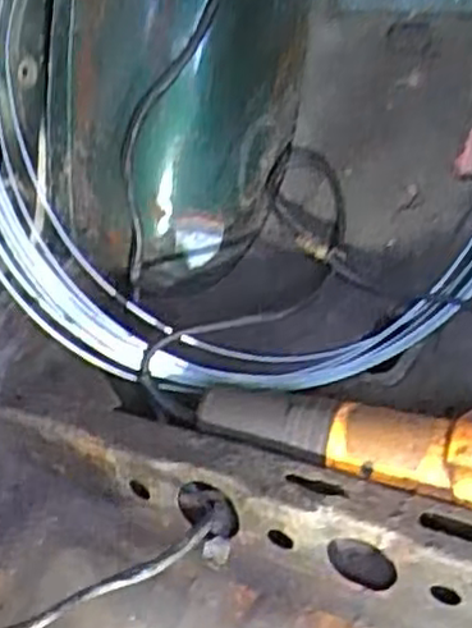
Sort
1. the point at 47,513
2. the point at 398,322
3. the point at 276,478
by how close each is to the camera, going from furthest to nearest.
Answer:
the point at 398,322 > the point at 47,513 > the point at 276,478

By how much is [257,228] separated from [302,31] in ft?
0.585

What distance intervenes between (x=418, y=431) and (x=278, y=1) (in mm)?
396

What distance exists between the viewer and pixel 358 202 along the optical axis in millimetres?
797

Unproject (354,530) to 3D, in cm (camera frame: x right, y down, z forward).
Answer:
(7.3, 13.5, 54.1)

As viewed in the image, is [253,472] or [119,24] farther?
[119,24]

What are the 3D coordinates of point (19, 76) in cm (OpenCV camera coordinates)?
(-17.1, -18.7, 68.2)

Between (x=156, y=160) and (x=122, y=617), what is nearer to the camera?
(x=122, y=617)

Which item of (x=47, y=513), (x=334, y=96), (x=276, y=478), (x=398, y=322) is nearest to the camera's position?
(x=276, y=478)

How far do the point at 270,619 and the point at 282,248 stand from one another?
345 millimetres

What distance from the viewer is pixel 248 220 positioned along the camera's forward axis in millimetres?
799

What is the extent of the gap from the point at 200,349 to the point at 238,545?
16.6 cm

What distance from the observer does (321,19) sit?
0.806 metres

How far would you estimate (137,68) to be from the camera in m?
0.734

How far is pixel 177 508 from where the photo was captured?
0.612 metres

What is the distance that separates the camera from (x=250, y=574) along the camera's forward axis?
0.605m

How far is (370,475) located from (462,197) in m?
0.310

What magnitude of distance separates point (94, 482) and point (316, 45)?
442 mm

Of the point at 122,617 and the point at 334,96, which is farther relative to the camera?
the point at 334,96

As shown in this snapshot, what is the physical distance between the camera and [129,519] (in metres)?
0.632

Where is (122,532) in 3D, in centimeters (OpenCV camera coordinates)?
(-8.4, 16.2, 63.2)

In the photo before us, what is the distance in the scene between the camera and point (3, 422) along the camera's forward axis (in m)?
0.646

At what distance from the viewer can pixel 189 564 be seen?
2.014ft
